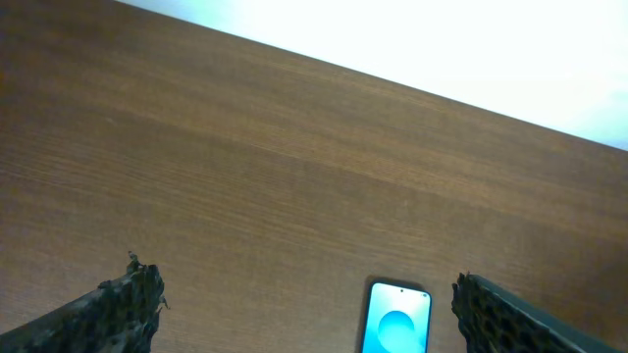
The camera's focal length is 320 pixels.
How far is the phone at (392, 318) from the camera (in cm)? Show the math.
Real size ≈ 7.8 cm
Edges: (364, 315), (429, 322)
Size in the image = √((429 − 364)² + (322 − 315)²) = 65 px
Distance = focal length × real size ÷ size in the image = 320 × 7.8 ÷ 65 = 38.4 cm
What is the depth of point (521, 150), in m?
0.47
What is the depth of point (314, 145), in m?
0.42
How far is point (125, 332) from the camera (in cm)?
7.9
